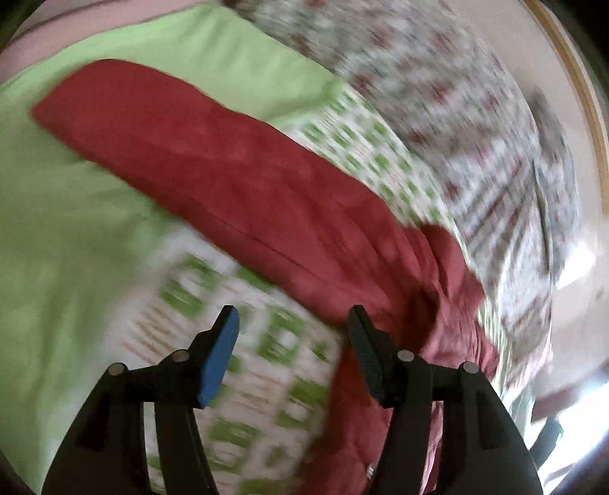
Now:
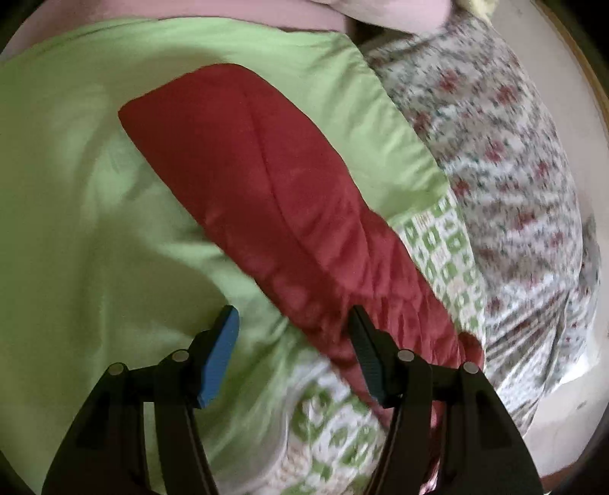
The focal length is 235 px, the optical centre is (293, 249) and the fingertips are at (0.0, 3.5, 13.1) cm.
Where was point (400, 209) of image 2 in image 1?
[291, 113]
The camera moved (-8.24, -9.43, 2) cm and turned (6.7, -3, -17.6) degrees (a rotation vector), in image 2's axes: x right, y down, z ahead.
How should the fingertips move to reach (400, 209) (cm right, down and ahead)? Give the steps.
Match in image 1: (291, 113)
Lens distortion: too large to triangulate
Depth by eye: about 29.9 cm
Right of the camera: about 15.0 cm
Down from the camera: about -5.5 cm
Offset = (right, down, depth) - fingertips = (15.0, -5.5, 29.9) - (0.0, 3.5, 13.1) = (15.0, -9.0, 16.8) cm
If I closed now, would that point be between the fingertips? no
